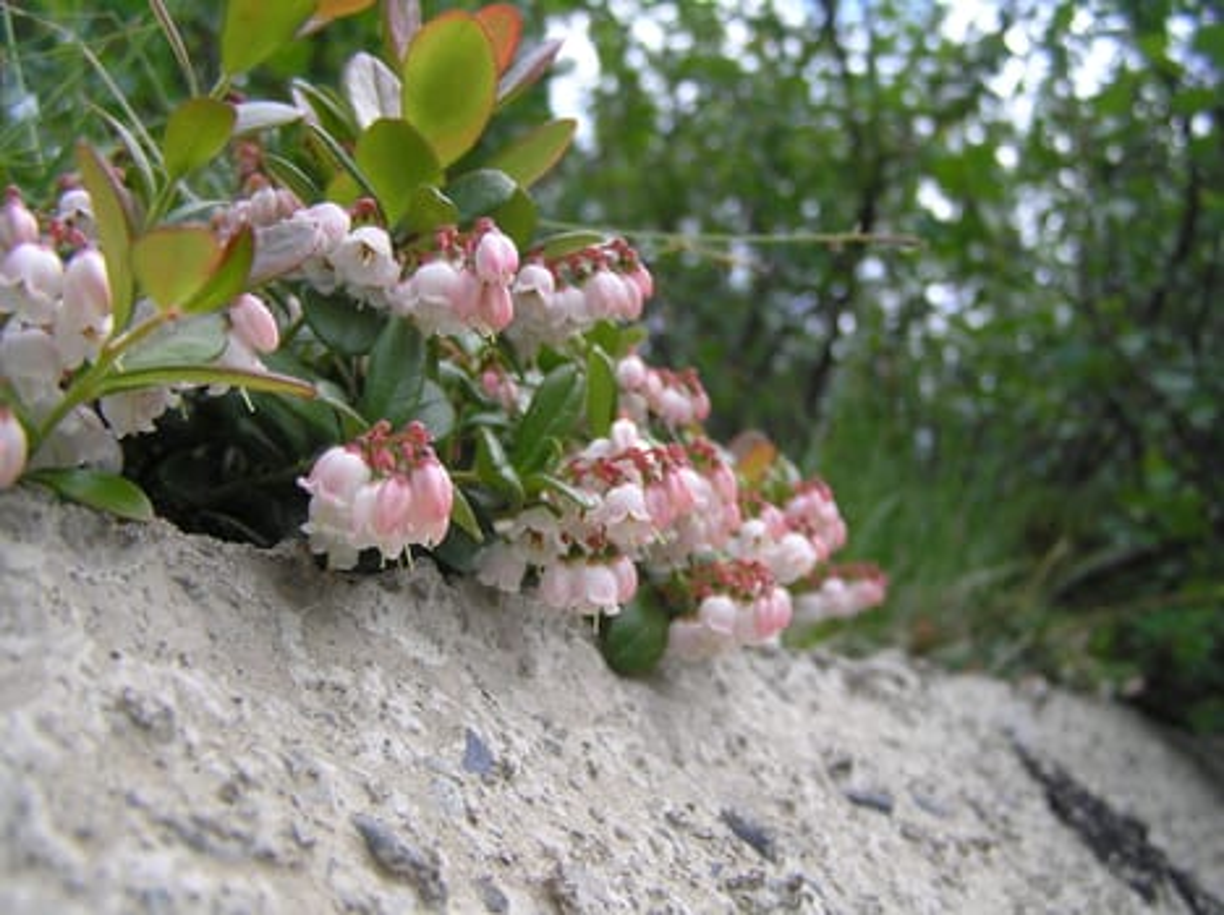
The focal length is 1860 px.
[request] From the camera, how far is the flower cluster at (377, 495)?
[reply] 14.5 cm.
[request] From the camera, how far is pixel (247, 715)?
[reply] 14.1 cm.
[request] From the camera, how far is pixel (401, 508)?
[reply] 14.5 cm.
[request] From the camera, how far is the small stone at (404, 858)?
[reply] 13.7 cm.
